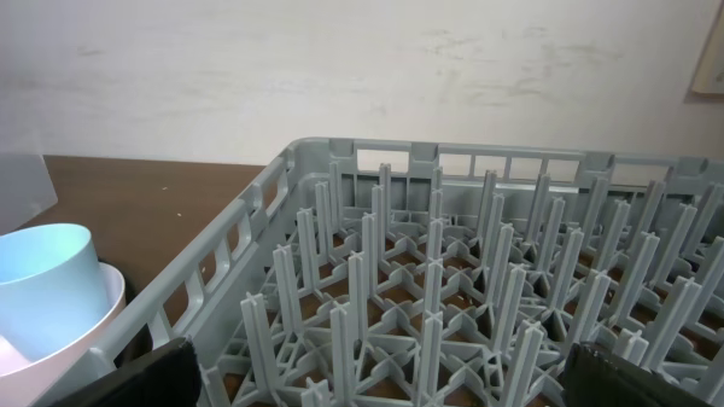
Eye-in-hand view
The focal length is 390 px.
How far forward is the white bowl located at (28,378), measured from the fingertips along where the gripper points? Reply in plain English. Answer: 0.103 m from the fingertips.
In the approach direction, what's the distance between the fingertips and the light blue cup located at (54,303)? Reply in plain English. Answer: Around 0.140 m forward.
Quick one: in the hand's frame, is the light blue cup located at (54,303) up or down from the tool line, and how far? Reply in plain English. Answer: Move 0.090 m down.
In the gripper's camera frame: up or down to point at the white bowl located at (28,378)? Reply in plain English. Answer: Down, toward the white bowl located at (28,378).
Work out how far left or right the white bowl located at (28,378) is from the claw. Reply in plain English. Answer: I'd say 0.218 m left.
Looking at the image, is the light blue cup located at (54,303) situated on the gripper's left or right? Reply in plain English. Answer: left
